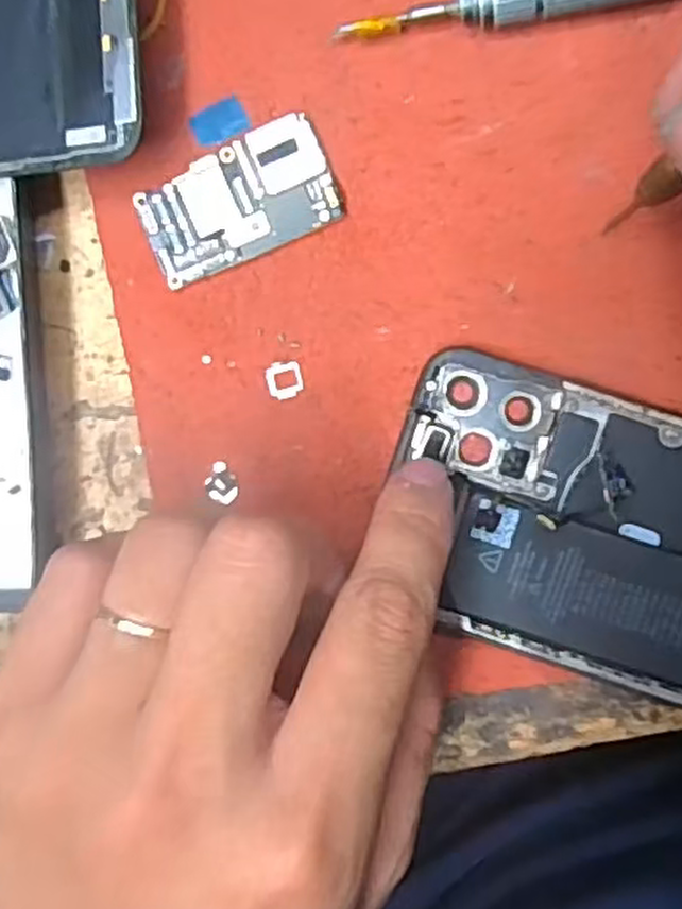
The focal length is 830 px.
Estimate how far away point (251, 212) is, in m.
0.214
